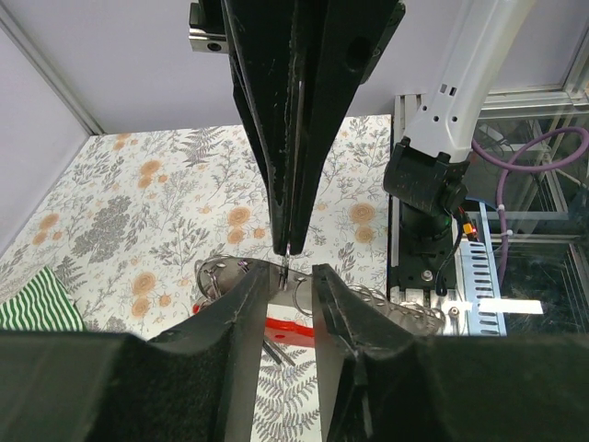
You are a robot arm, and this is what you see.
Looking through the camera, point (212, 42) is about 5.8 inches away.
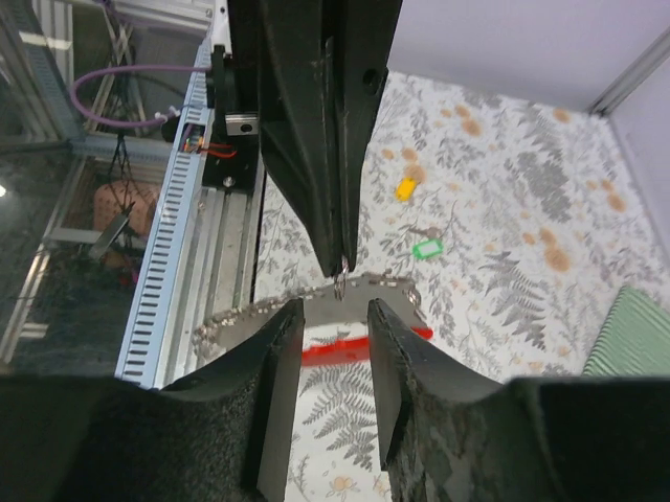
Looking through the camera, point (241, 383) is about 3.0 inches away.
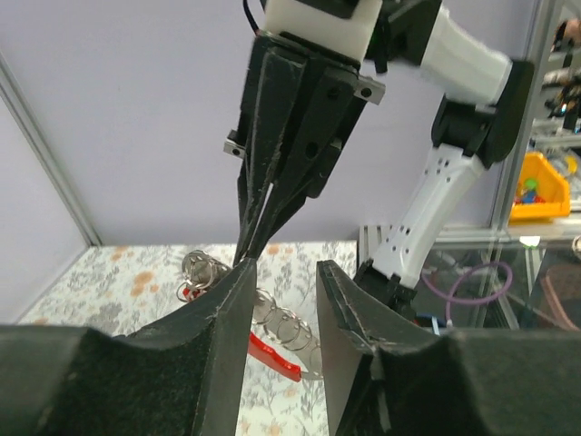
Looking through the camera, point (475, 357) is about 1.3 inches away.
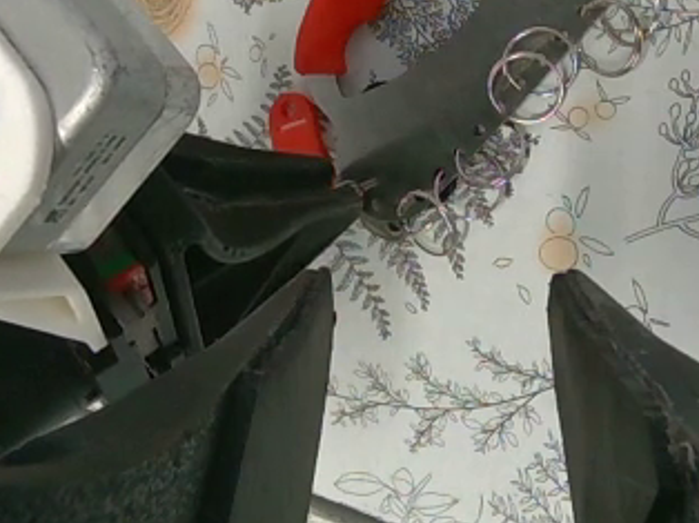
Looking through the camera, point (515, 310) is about 11.2 inches away.
